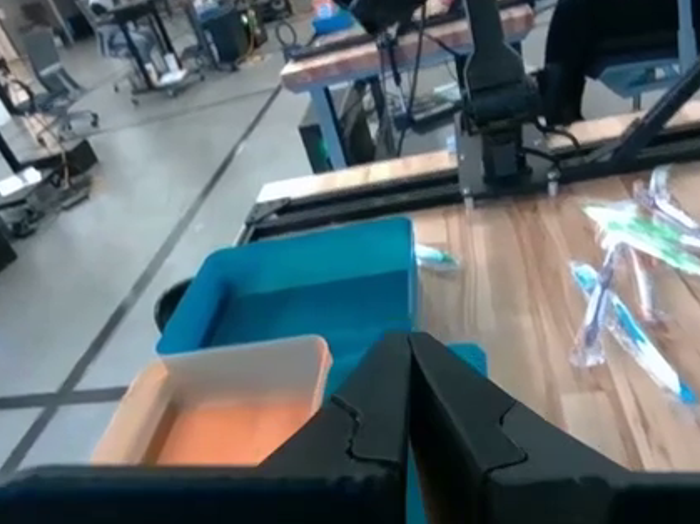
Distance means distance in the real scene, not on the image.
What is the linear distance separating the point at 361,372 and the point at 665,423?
0.391m

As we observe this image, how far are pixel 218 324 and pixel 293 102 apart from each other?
4327 mm

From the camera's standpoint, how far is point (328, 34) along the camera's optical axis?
222.8 centimetres

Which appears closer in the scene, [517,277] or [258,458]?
[258,458]

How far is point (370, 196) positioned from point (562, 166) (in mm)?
274

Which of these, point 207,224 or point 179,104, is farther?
point 179,104

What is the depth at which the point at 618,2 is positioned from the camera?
210.2 centimetres

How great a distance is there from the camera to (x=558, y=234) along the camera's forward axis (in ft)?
2.012

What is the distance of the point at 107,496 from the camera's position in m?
0.034

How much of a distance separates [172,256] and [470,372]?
2.991 meters

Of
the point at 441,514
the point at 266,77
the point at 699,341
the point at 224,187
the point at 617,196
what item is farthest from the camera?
the point at 266,77

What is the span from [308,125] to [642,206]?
6.112 feet

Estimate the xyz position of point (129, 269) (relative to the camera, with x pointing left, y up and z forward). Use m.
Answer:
(1.185, -0.041, 2.929)

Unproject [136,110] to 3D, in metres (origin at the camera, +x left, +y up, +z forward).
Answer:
(2.252, 1.592, 5.760)

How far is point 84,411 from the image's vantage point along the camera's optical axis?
202.1 centimetres

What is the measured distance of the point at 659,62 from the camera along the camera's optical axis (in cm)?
206.6

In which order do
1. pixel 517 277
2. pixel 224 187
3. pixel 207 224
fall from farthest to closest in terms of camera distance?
pixel 224 187 → pixel 207 224 → pixel 517 277

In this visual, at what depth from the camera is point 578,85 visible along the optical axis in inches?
89.97

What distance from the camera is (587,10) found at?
2164 mm

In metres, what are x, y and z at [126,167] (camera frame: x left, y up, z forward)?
(1.806, 0.761, 4.410)

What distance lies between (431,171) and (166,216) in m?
2.863

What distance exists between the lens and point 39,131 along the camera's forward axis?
16.482 ft

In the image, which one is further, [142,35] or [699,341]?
[142,35]
